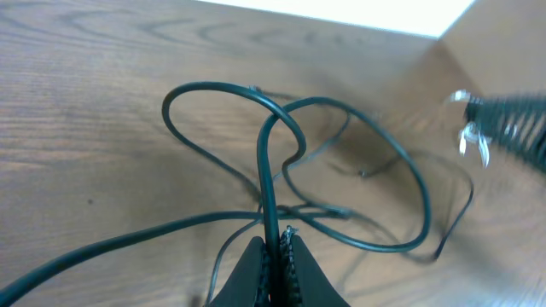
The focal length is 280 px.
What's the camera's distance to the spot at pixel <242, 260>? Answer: 74 millimetres
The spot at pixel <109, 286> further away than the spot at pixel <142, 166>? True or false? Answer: false
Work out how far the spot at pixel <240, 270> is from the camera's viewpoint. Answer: 69 millimetres
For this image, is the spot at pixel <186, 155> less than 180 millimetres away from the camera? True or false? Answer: false
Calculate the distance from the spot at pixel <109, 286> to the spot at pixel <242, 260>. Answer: 271 millimetres
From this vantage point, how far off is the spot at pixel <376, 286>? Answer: 376 millimetres
